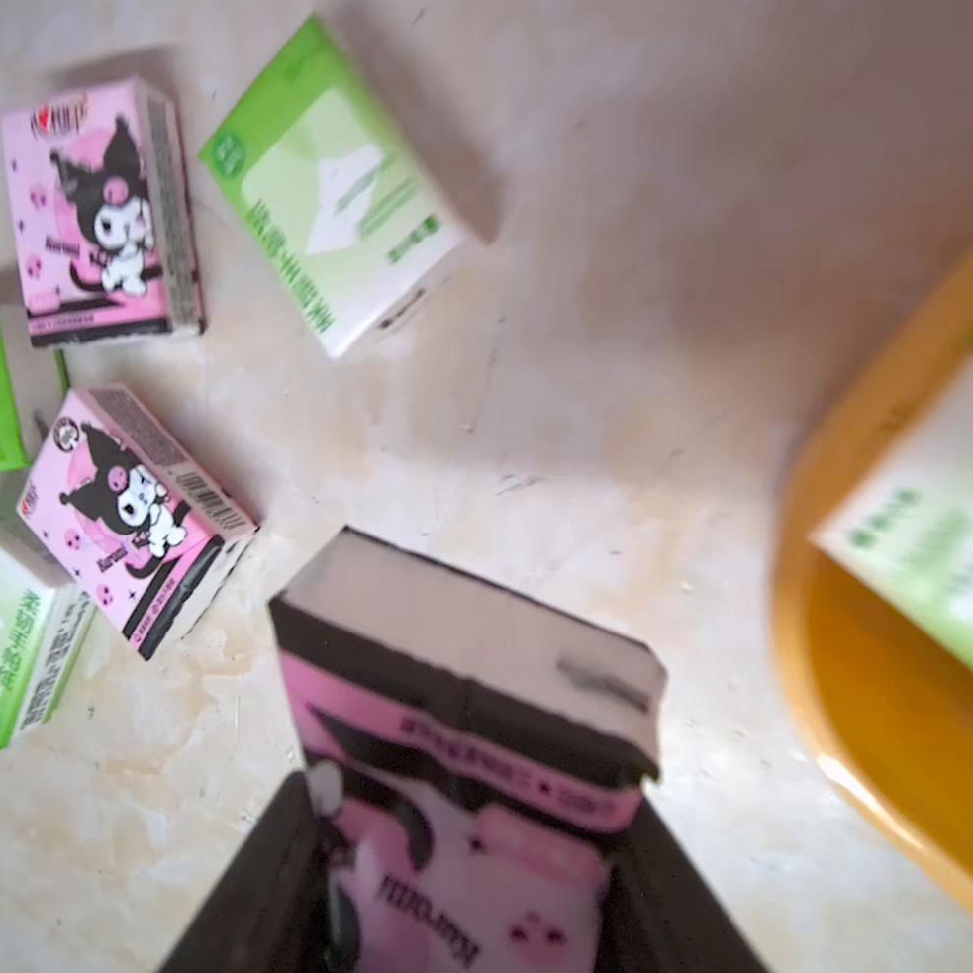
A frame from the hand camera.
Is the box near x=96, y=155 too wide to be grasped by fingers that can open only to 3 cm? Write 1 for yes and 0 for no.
1
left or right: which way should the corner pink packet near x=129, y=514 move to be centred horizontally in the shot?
right
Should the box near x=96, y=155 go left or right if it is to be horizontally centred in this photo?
right
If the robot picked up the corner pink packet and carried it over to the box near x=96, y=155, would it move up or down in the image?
up
